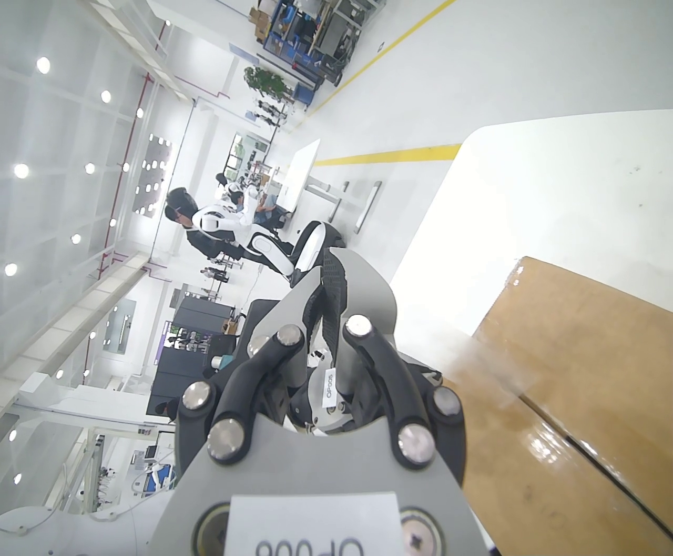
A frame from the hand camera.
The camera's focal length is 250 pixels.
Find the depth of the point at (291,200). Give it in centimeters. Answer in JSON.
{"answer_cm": 208.3}
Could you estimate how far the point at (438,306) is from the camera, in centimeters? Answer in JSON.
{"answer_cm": 53.3}
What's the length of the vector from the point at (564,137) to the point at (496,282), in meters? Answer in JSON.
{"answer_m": 0.270}
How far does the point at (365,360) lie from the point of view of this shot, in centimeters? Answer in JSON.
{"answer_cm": 8.0}
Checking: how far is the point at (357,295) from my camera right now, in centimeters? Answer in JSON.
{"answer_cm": 10.2}
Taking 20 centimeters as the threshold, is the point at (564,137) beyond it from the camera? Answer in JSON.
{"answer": true}
